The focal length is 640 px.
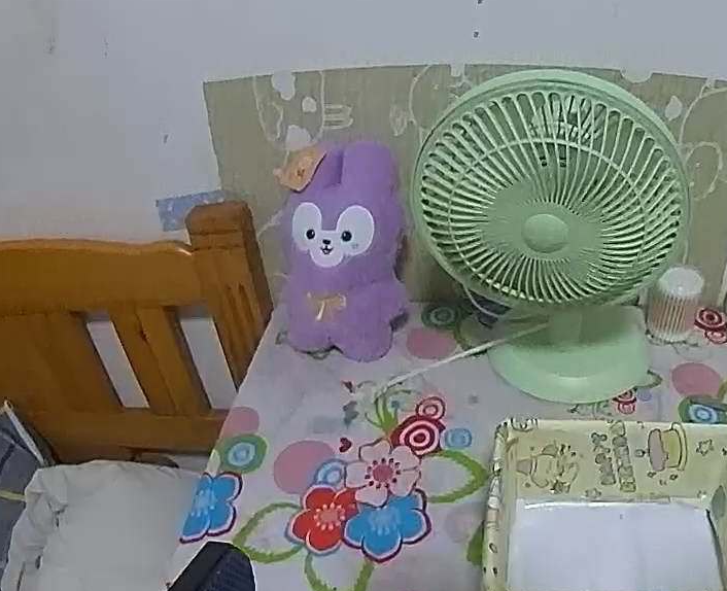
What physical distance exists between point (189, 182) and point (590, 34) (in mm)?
475

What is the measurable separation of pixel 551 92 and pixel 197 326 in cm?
59.0

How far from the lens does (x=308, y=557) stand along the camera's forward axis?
19.34 inches

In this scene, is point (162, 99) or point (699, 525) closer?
point (699, 525)

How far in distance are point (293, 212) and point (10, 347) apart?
1.845 ft

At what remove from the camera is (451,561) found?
0.467 metres

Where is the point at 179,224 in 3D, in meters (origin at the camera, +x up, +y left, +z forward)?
(0.090, 0.233, 0.771)

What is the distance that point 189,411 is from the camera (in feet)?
2.994

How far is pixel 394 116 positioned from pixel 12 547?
74.0cm

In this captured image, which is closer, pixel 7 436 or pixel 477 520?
pixel 477 520

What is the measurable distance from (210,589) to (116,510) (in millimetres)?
610

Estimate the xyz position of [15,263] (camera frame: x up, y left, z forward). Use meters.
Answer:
(0.057, 0.495, 0.797)

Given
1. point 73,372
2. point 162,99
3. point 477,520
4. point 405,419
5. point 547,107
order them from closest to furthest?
point 547,107
point 477,520
point 405,419
point 162,99
point 73,372

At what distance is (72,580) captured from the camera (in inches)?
22.01

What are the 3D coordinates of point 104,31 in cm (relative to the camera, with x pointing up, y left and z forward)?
(30.1, 30.9, 64.1)

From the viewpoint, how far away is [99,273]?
2.569 ft

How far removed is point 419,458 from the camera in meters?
0.563

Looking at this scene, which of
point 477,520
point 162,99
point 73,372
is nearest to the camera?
point 477,520

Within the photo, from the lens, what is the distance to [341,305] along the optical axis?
659 millimetres

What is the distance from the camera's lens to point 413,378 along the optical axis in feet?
2.148

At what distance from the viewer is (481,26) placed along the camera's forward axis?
1.907ft

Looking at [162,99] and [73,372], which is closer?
[162,99]

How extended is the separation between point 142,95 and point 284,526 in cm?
49.4
